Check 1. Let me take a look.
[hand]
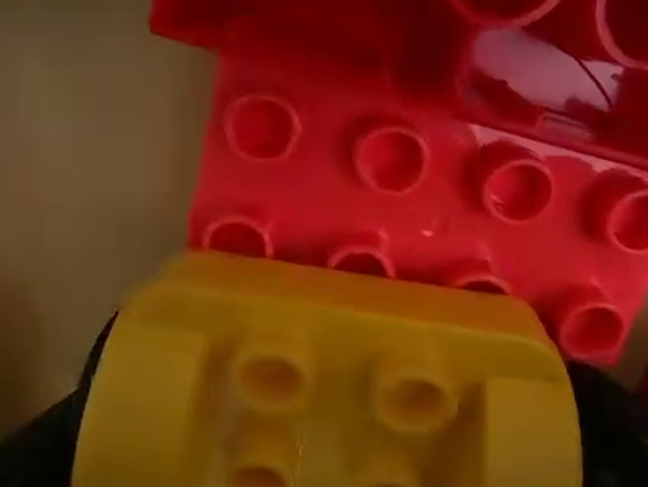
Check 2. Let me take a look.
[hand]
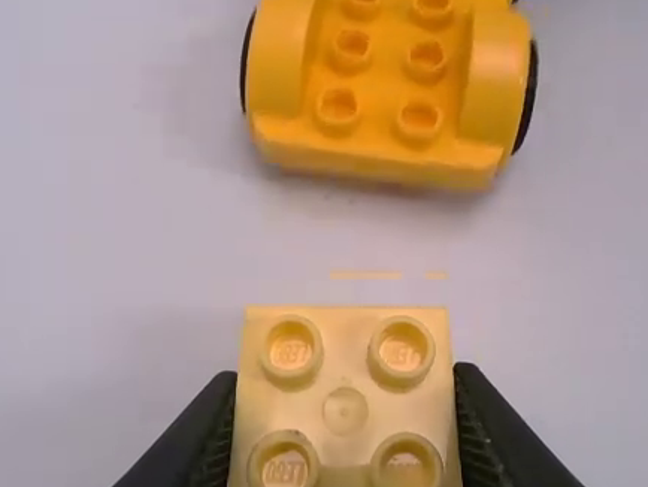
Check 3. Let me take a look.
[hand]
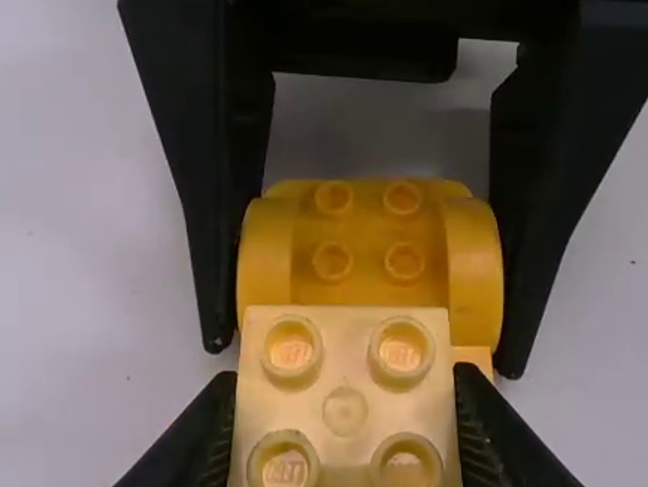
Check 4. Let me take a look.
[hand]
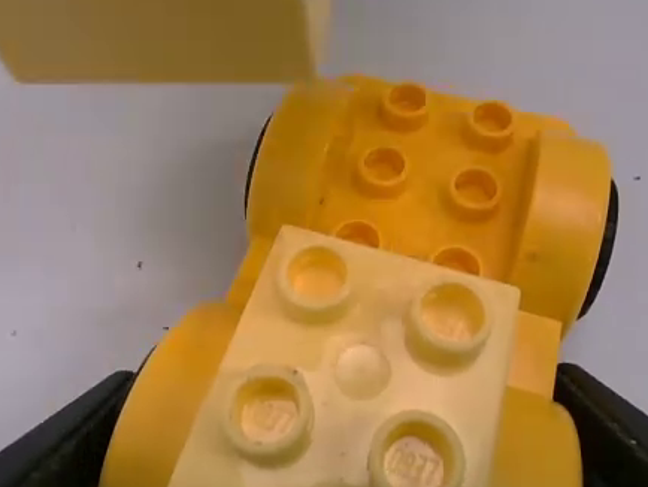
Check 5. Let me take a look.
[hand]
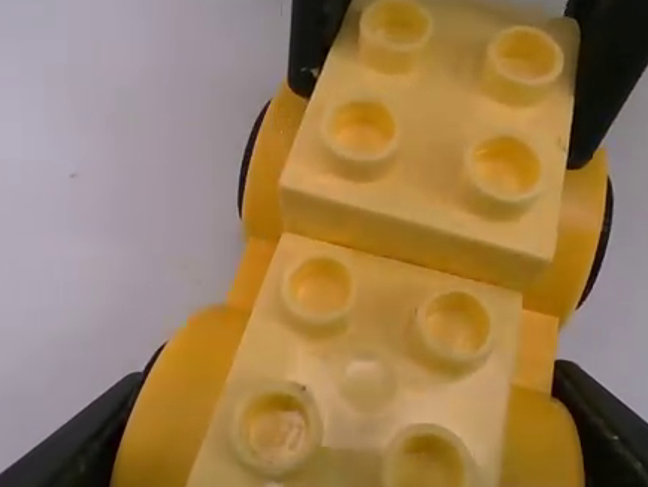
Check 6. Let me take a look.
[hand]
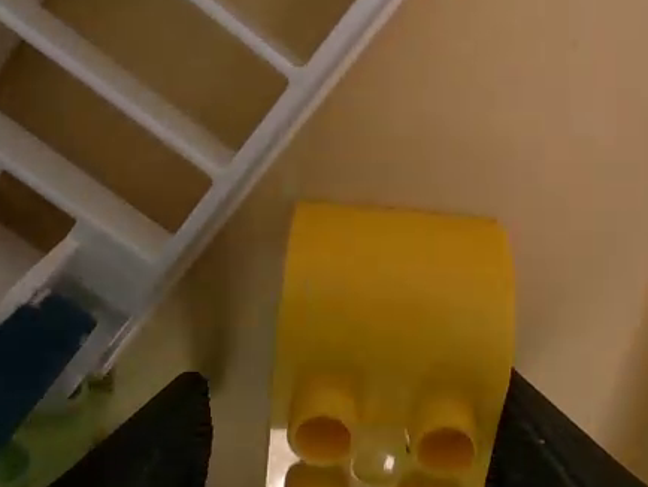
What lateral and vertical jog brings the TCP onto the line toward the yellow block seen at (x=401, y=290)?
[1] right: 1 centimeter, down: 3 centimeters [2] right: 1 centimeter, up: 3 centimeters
[2] right: 1 centimeter, up: 3 centimeters
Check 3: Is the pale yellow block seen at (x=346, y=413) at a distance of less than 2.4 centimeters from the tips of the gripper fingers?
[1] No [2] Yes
[2] Yes
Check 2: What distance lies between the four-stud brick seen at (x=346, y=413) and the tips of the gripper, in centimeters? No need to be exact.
1 centimeter
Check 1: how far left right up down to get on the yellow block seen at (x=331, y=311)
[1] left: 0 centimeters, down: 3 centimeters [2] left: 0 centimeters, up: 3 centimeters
[2] left: 0 centimeters, up: 3 centimeters
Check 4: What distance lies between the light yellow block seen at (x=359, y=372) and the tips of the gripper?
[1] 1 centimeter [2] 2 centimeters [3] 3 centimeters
[3] 3 centimeters
